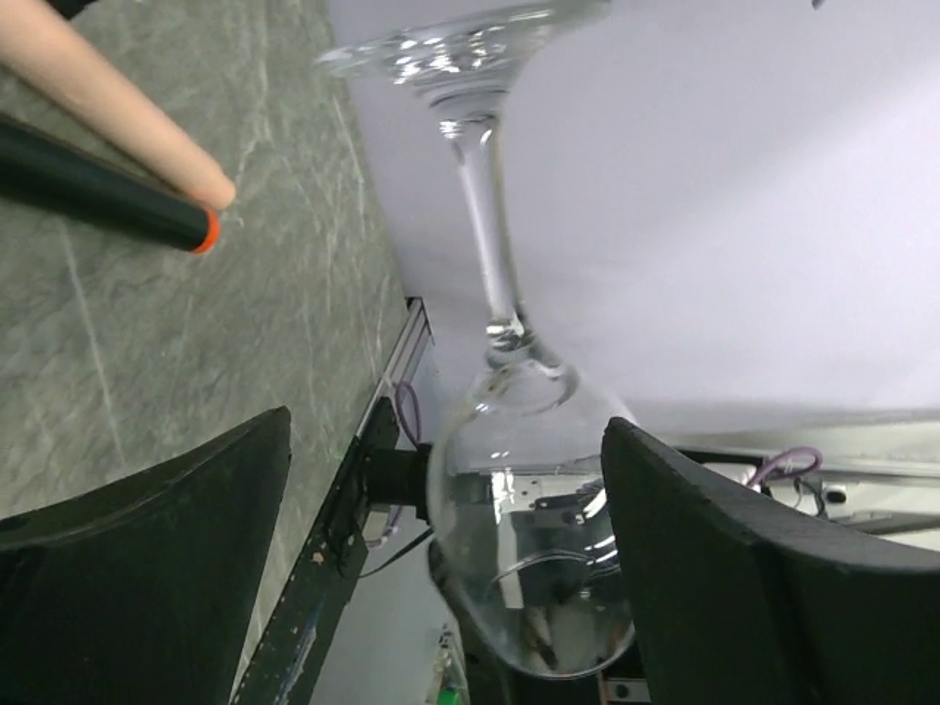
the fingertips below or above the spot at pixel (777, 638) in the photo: above
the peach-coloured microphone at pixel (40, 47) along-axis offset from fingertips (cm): 18.6
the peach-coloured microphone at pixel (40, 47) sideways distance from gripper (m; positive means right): -0.189
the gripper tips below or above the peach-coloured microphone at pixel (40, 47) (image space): below
